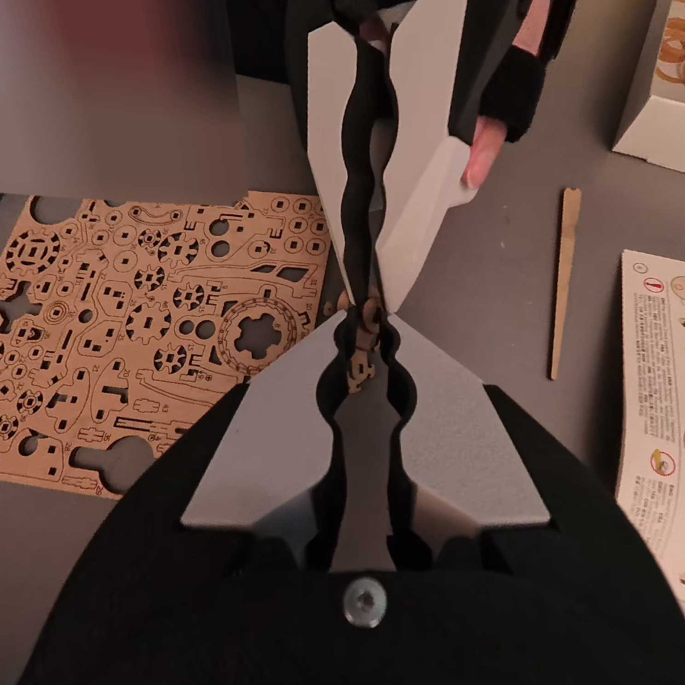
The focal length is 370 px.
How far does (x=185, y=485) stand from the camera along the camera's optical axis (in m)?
0.073

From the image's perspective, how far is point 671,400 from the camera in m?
0.140

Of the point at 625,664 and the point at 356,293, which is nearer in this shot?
the point at 625,664

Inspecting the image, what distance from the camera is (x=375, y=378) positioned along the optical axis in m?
0.175

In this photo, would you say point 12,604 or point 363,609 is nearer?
point 363,609

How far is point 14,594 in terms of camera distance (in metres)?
0.169

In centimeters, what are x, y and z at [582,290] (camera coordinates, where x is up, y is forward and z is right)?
(2.6, 17.3, 11.9)

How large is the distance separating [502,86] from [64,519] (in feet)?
0.818

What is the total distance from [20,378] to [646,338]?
0.976 ft

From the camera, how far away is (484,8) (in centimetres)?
9.9

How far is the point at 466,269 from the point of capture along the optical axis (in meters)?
0.185

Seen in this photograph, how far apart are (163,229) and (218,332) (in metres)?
0.072

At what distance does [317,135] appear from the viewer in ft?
0.471

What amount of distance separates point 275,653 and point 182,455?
1.72 inches

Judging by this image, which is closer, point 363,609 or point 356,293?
point 363,609

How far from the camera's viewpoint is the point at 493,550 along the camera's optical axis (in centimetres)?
5.9

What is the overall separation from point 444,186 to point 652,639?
120mm

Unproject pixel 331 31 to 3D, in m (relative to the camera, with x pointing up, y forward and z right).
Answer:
(0.111, 0.133, -0.003)

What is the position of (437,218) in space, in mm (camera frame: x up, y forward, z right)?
(44, 129, 34)

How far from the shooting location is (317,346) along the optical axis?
112mm
